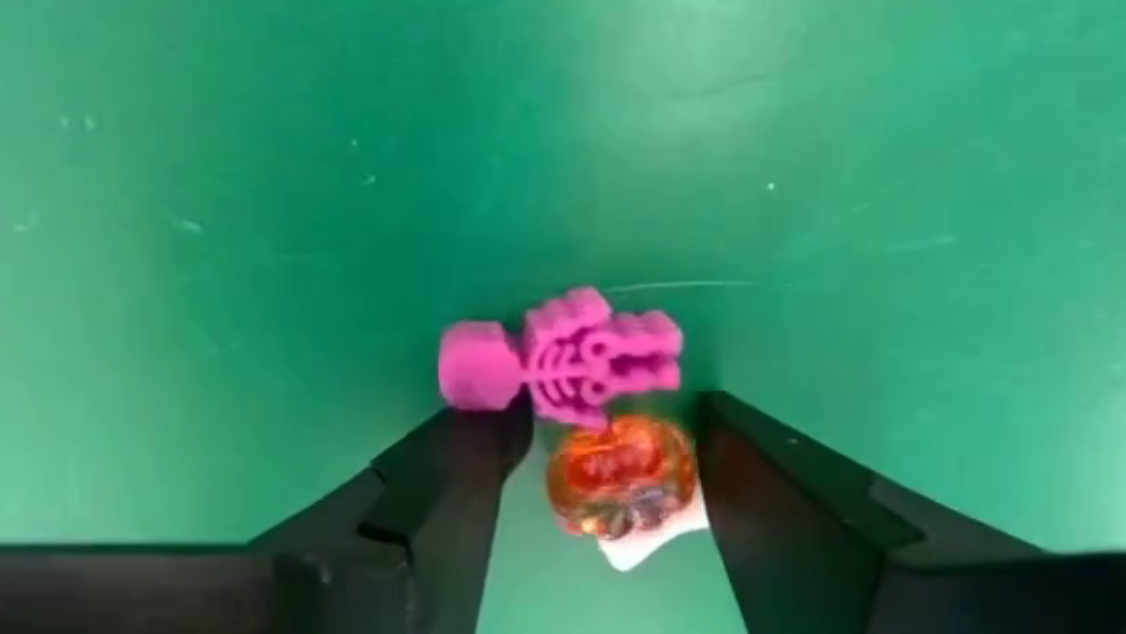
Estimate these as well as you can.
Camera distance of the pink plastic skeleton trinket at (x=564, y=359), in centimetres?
About 8.3 cm.
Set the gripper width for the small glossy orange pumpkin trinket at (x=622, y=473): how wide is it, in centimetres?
Around 2.2 cm across.
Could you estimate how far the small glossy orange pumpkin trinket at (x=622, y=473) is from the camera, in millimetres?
About 93 mm from the camera.
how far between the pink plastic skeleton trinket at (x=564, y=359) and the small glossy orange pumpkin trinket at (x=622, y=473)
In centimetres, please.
approx 2.2 cm
